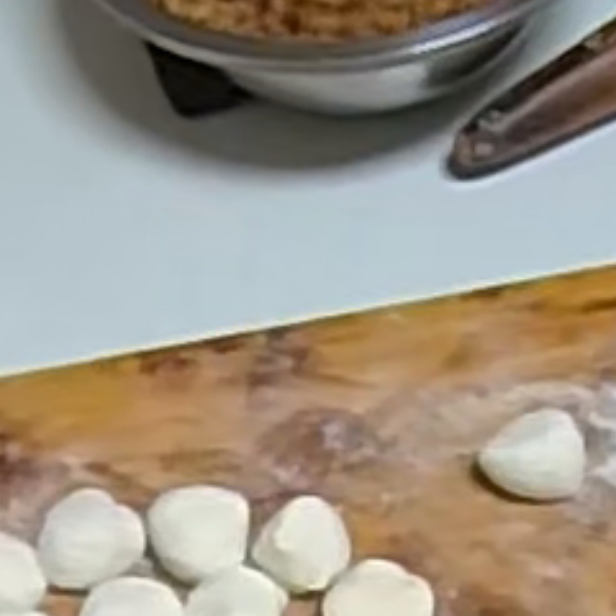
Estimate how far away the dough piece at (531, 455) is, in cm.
44.6
